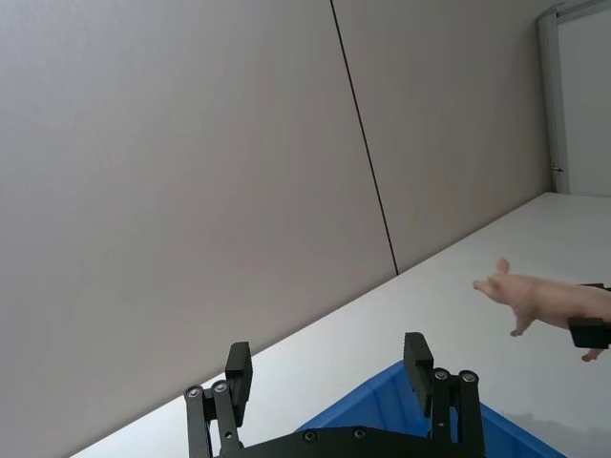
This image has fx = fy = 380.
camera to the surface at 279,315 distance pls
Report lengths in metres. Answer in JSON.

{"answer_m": 0.569}

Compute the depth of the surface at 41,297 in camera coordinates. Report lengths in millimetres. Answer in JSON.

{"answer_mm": 421}

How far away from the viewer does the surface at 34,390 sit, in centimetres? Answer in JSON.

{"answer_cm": 42.7}

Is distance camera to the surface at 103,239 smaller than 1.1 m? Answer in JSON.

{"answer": true}

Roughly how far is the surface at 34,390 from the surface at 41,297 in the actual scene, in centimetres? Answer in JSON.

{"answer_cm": 10.9}

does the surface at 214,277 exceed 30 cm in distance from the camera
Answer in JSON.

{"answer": true}

